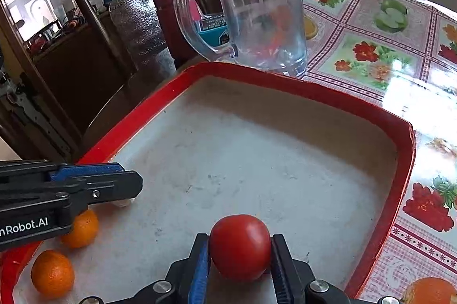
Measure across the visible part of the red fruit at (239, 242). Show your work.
True size ≈ 3.2 cm
Opposite edges: (239, 214), (239, 280)
Apparent size = 280 - 214 = 66 px
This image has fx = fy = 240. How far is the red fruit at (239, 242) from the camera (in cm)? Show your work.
Distance = focal length · true size / apparent size = 240 · 3.2 / 66 = 11.6 cm
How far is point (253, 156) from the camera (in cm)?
17.4
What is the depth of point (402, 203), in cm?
13.2
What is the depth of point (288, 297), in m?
0.08
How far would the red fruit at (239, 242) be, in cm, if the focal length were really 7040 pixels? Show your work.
Distance = focal length · true size / apparent size = 7040 · 3.2 / 66 = 341.3 cm
